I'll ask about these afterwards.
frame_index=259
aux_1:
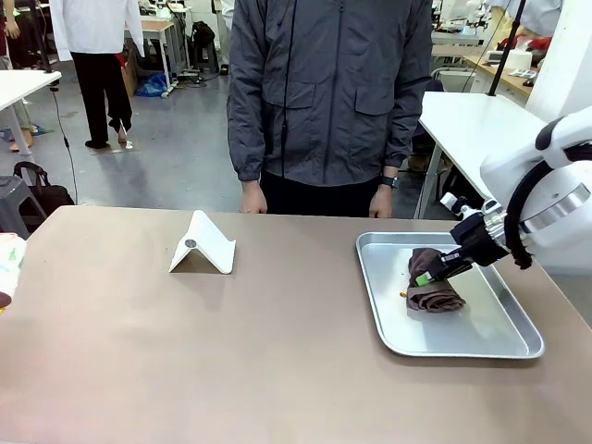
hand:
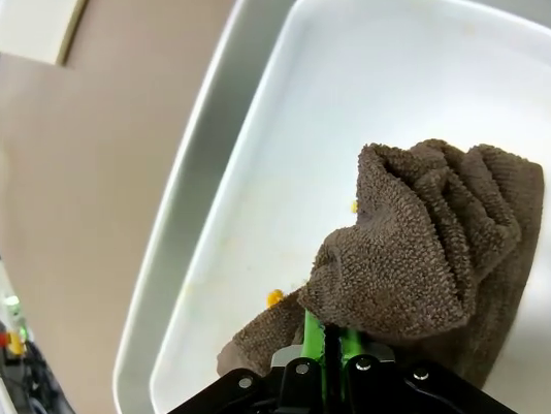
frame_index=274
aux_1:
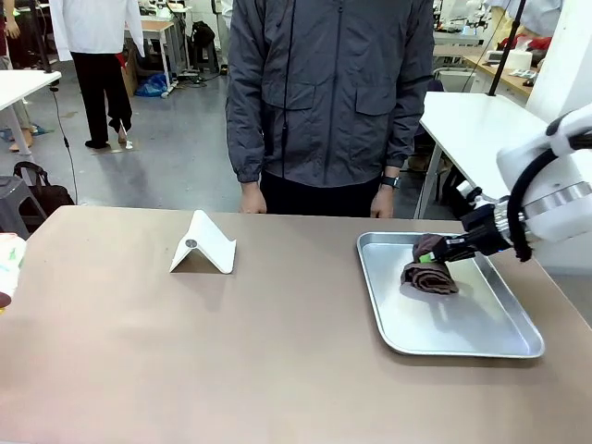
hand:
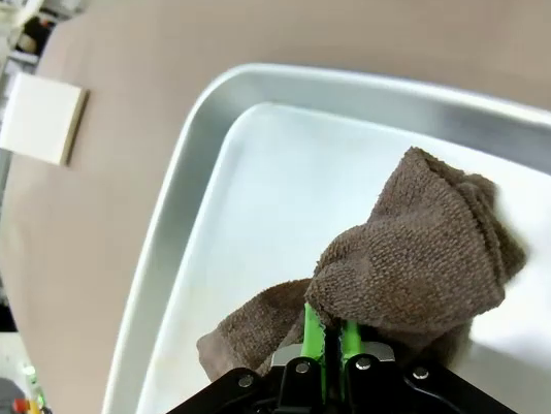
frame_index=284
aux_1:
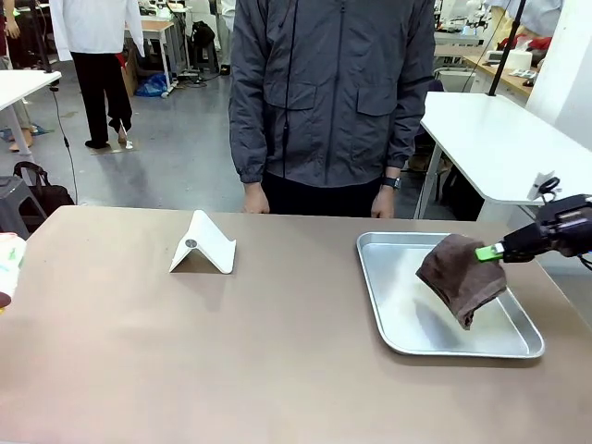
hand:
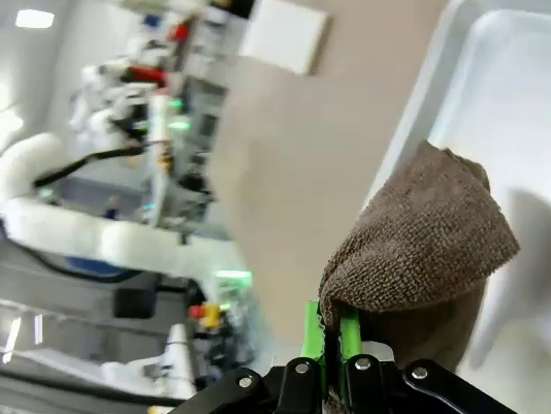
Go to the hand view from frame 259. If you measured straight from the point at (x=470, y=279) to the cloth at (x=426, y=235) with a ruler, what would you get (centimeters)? 1.8
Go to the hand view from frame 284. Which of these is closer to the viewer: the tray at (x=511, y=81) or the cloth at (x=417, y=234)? cloth
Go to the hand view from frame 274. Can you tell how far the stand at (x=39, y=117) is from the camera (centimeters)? 41.9
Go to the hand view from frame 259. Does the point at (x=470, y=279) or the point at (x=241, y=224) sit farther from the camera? point at (x=241, y=224)
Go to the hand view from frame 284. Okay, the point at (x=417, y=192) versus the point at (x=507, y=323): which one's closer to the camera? point at (x=417, y=192)
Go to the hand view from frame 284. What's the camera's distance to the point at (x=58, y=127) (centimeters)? 509.3
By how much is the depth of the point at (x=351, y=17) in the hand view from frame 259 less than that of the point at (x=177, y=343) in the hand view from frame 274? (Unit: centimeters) 8.0
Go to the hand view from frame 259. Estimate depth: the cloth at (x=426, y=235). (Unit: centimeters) 10.1
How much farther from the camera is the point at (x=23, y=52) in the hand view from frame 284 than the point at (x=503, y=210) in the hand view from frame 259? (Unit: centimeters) 319.9
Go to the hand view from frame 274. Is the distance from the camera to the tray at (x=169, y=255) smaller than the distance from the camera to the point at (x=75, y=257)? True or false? True.
